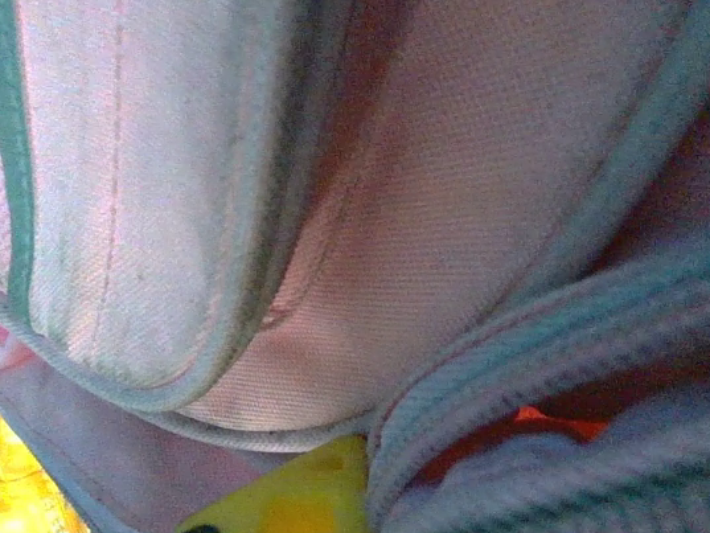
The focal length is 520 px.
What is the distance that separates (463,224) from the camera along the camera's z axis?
0.077 metres

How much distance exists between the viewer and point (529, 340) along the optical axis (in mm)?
62

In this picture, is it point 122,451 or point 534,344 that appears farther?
point 122,451

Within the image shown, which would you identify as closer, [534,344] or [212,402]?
[534,344]

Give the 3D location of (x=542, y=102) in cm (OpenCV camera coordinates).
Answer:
(2.4, -2.1, 6.7)

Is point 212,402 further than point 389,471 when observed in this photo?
Yes

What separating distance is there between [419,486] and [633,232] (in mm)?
45

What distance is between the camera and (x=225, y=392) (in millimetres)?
107

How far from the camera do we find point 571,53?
63 millimetres

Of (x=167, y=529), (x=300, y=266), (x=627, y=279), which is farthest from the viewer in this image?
(x=167, y=529)

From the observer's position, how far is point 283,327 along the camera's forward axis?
0.320ft

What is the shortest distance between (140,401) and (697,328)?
0.094 meters

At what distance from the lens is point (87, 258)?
0.099 m

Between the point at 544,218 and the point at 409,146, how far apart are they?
0.023 m

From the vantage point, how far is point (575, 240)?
2.68 inches

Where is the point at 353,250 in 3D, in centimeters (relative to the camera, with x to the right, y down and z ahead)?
(0.0, -0.3, 8.7)

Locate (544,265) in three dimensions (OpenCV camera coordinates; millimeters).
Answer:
(26, 0, 71)

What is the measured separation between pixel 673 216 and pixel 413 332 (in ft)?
0.134

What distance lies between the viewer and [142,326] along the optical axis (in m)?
0.097

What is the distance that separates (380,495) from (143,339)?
55mm

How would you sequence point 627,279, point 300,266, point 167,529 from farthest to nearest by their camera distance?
1. point 167,529
2. point 300,266
3. point 627,279

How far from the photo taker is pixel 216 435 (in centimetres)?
11.0
